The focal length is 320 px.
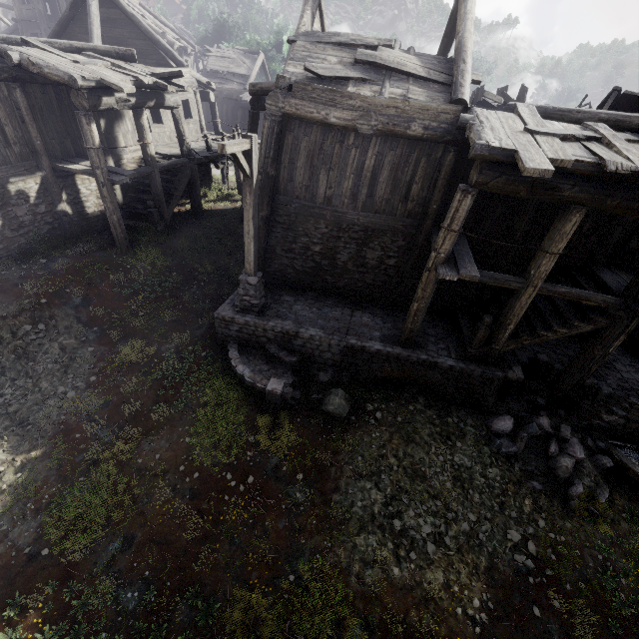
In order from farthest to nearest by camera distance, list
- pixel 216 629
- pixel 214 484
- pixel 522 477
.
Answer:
pixel 522 477, pixel 214 484, pixel 216 629

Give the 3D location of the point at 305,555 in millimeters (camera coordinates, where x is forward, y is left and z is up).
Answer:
(6598, 299, -4876)

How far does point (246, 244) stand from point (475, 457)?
27.4 feet

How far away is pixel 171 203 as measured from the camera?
44.2ft

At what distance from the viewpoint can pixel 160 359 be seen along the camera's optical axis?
31.6 ft

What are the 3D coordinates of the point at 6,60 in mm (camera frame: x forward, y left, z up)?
(8820, 8641, 7153)

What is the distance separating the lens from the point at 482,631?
19.8 ft

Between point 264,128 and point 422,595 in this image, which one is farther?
point 264,128

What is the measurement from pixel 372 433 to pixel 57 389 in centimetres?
856

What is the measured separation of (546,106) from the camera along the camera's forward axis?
927 centimetres

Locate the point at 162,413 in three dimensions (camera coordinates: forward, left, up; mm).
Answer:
(8336, 4103, -2462)

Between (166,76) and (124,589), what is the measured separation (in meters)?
14.7

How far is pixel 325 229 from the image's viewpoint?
10.1 metres

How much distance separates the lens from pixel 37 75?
9789mm

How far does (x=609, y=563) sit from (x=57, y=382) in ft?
46.1

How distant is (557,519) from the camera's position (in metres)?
7.50

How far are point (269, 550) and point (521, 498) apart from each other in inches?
239

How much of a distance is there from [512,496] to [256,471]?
20.5 ft

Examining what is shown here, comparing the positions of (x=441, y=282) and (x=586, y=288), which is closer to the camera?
(x=586, y=288)

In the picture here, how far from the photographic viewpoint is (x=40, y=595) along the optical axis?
5.74 meters

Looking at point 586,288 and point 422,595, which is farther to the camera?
point 586,288

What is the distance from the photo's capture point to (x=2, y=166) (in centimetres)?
950

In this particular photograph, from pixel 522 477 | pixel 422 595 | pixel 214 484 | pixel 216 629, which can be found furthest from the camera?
pixel 522 477
